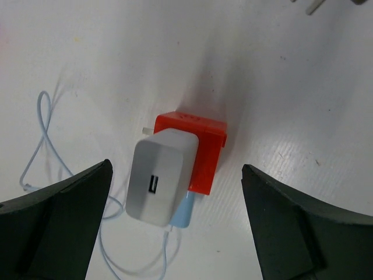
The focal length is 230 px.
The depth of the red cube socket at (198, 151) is 18.9 centimeters.
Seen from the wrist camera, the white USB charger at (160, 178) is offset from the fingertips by 0.9 centimeters to the left.
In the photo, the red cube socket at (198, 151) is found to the right of the gripper.
